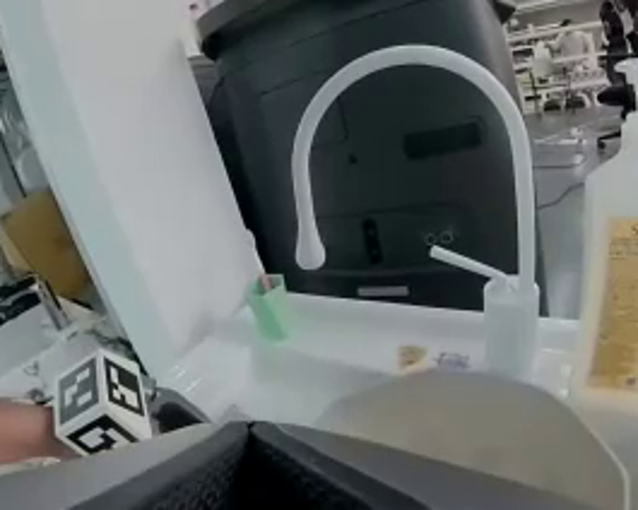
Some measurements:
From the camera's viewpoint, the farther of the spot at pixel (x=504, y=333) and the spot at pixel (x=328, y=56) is the spot at pixel (x=328, y=56).
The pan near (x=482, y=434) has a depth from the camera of fifteen inches.
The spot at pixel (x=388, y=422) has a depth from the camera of sixteen inches.
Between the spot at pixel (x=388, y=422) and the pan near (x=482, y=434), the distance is four inches.
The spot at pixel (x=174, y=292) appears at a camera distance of twenty-three inches.
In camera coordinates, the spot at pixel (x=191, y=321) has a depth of twenty-four inches.
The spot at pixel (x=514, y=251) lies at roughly twenty-four inches from the camera.
